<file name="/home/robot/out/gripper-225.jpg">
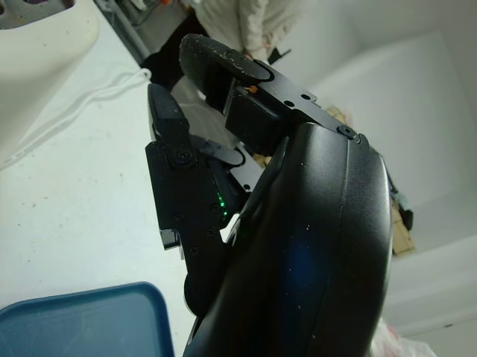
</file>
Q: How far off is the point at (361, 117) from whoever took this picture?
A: 2.76 m
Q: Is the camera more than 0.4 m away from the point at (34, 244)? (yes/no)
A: no
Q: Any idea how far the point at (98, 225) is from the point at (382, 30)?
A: 3.37 m
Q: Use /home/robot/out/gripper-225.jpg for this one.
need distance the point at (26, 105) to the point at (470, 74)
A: 3.56 m
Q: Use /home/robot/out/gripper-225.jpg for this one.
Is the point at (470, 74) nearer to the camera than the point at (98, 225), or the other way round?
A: the point at (98, 225)
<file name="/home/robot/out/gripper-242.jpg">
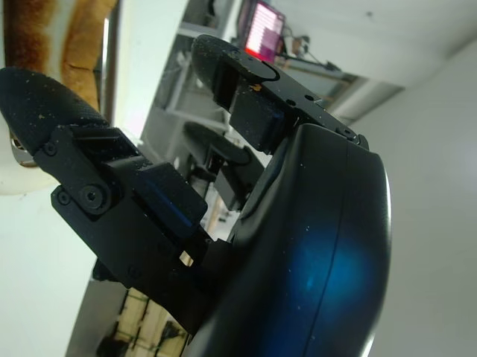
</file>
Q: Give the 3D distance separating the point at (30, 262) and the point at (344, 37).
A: 4.13 m
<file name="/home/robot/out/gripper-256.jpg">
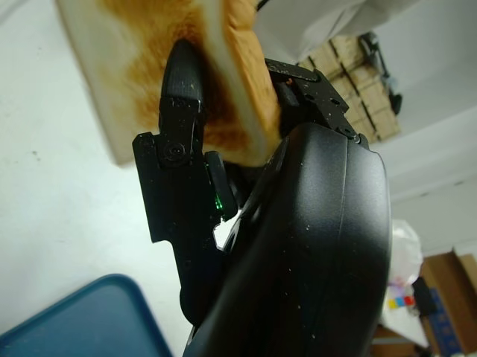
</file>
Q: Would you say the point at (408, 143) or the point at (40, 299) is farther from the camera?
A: the point at (408, 143)
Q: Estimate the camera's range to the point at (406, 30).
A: 2.29 m
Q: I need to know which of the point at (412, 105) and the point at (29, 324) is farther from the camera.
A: the point at (412, 105)
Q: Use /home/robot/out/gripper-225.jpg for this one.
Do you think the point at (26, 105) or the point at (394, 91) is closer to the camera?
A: the point at (26, 105)
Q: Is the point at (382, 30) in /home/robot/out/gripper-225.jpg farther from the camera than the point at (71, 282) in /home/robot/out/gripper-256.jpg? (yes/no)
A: yes
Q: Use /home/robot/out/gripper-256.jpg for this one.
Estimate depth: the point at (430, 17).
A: 2.17 m
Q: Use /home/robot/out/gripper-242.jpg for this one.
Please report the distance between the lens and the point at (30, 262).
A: 0.34 m
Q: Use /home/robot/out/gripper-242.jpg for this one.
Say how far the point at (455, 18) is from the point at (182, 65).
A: 3.36 m
